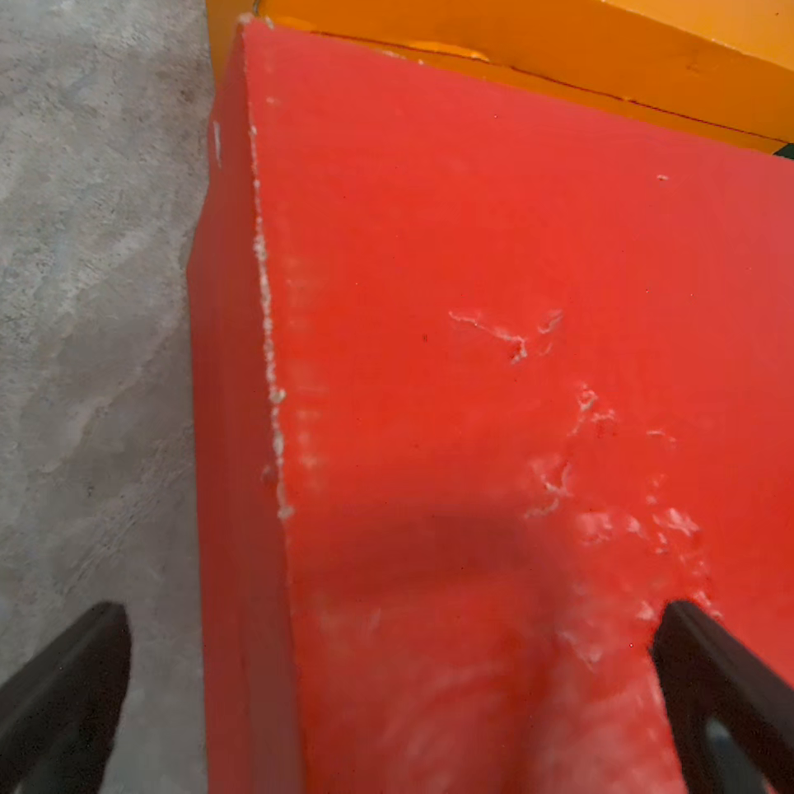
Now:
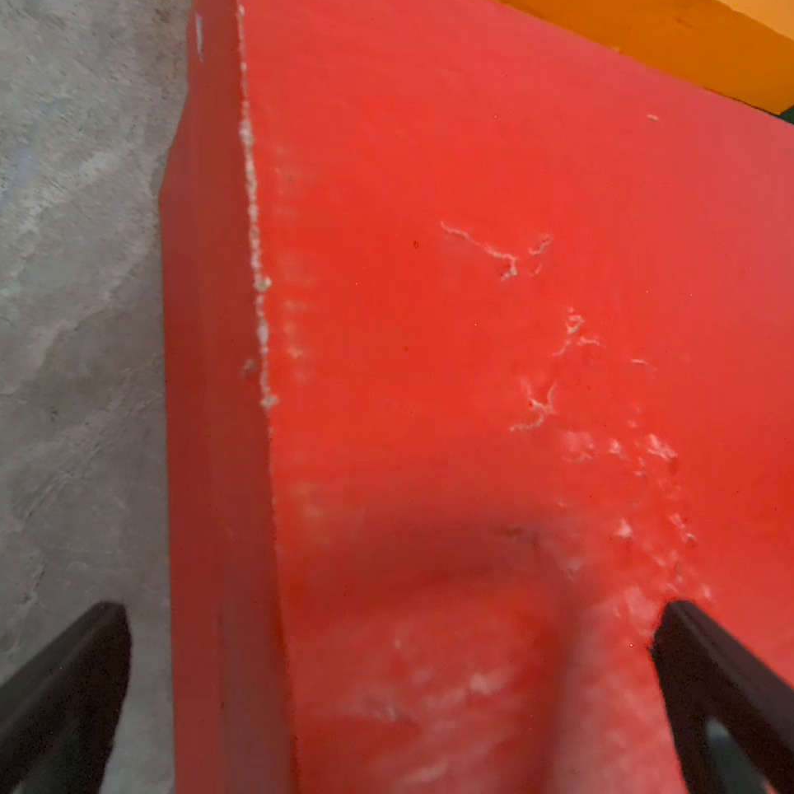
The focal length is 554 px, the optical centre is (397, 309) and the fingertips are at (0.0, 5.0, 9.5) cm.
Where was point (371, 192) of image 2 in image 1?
[383, 291]
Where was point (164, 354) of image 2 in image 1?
[193, 425]
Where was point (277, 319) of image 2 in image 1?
[291, 430]
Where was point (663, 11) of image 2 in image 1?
[672, 60]
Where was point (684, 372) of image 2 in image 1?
[705, 439]
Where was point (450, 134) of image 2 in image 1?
[459, 222]
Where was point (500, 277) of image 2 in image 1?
[510, 361]
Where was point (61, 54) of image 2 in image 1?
[94, 142]
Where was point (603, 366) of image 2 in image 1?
[618, 442]
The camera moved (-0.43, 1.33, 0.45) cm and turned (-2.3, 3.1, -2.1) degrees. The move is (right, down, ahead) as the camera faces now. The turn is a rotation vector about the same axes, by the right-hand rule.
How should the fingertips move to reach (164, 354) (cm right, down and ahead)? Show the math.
Match in image 1: (193, 425)
Lens distortion: small, but non-square pixels can throw off triangulation
Depth ≈ 19.0 cm
Right of the camera = (x - centre x) * depth / focal length = (164 - 397) * 19.0 / 554 = -8.0 cm
Down from the camera = (y - centre y) * depth / focal length = (354 - 309) * 19.0 / 554 = 1.5 cm
From the fingertips = (right, down, depth) - fingertips = (-8.0, 1.5, 19.0) - (0.0, 5.0, 9.5) = (-8.0, -3.5, 9.5) cm
If I closed now, would that point be between the fingertips? no
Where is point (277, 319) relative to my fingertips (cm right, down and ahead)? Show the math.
Match in image 1: (291, 430)
Lens distortion: small, but non-square pixels can throw off triangulation
Depth ≈ 9.2 cm
Right of the camera = (x - centre x) * depth / focal length = (277 - 397) * 9.2 / 554 = -2.0 cm
Down from the camera = (y - centre y) * depth / focal length = (319 - 309) * 9.2 / 554 = 0.2 cm
From the fingertips = (right, down, depth) - fingertips = (-2.0, 0.2, 9.2) - (0.0, 5.0, 9.5) = (-2.0, -4.8, -0.3) cm
If I closed now, would that point be between the fingertips? no
